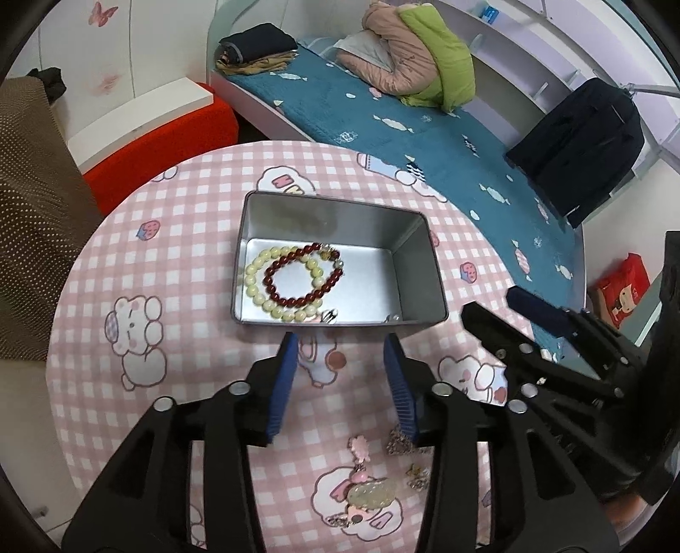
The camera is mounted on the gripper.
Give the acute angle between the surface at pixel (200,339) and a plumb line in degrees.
90°
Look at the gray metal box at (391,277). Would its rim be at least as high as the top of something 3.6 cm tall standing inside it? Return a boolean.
true
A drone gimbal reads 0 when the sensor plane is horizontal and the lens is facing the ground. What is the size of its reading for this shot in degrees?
29°
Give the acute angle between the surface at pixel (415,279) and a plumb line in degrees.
1°
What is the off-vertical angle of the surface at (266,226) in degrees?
1°
